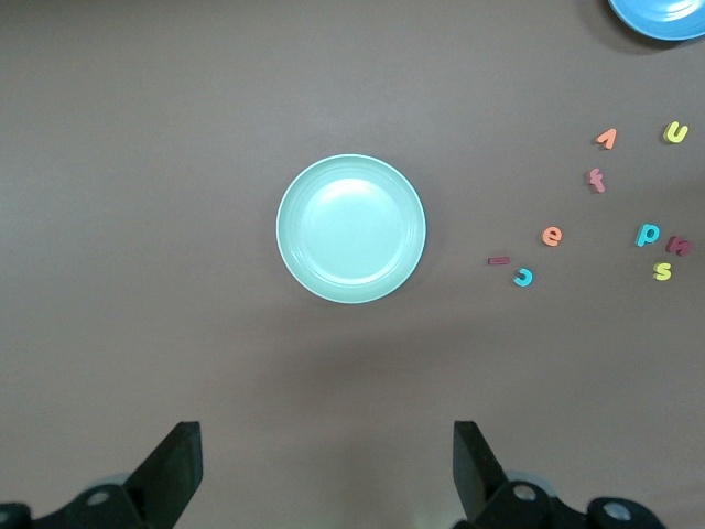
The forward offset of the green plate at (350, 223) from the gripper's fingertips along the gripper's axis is 426 millimeters.
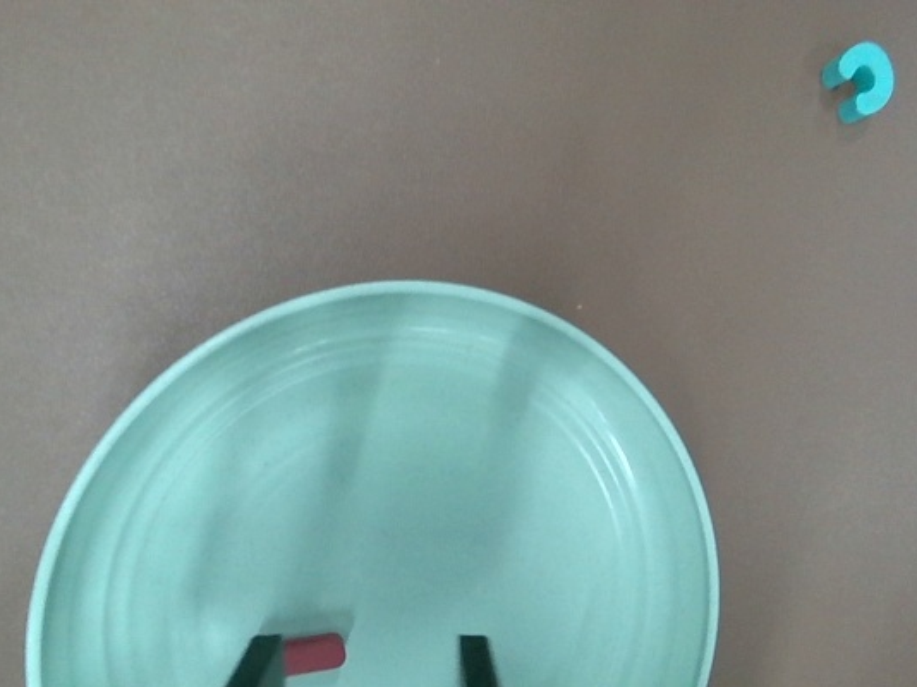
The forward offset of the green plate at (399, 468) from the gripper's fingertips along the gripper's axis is 42 millimeters.
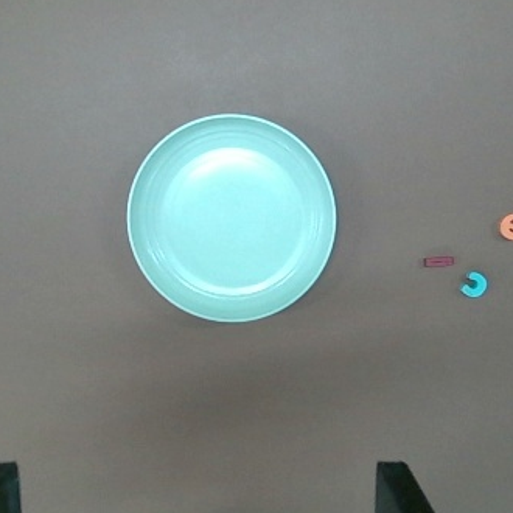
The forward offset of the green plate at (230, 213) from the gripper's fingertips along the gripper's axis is 429 millimeters.
